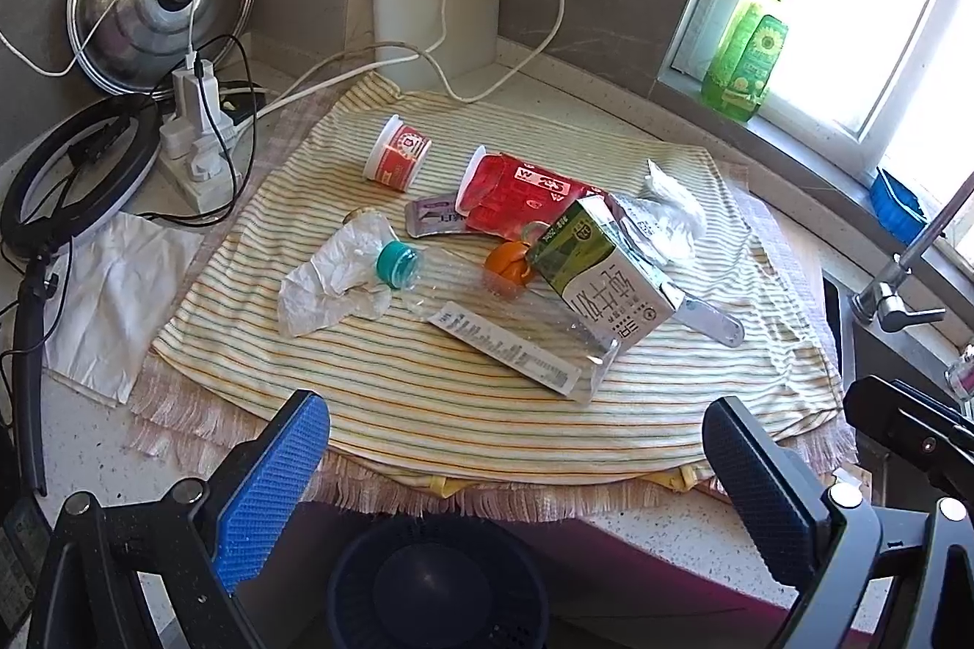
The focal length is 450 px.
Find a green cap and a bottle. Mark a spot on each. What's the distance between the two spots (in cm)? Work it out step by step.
Green cap: at (397, 260), depth ≈ 33.0 cm
Bottle: at (531, 333), depth ≈ 33.5 cm
Gap in the image plane ≈ 11.3 cm
Depth gap = 33.5 - 33.0 = 0.5 cm
Distance = √(gap in the image plane² + depth gap²) = √(11.3² + 0.5²) = 11.3 cm
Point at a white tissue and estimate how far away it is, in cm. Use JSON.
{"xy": [332, 287], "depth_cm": 32.4}
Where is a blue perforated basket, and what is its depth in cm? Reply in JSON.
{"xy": [437, 605], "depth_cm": 51.0}
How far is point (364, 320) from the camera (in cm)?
32.3
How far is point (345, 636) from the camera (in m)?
0.34
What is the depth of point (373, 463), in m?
0.26
